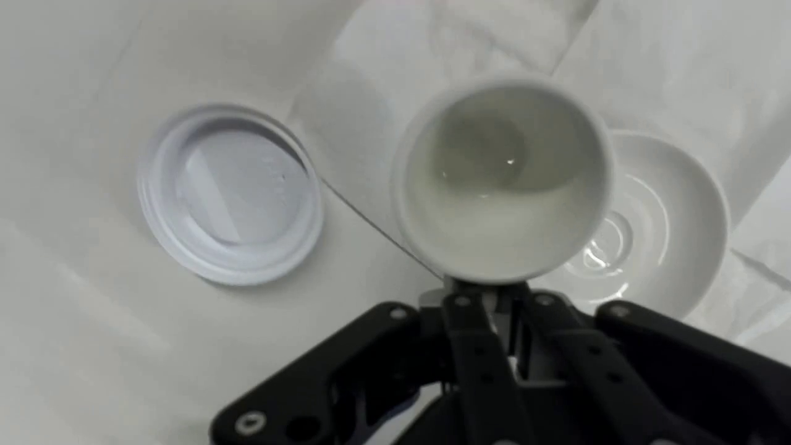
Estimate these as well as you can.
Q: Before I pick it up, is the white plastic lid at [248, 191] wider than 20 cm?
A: no
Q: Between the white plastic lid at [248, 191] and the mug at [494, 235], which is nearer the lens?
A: the mug
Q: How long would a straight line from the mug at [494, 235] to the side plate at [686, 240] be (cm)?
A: 12.9 cm
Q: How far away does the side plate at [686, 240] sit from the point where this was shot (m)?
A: 0.226 m
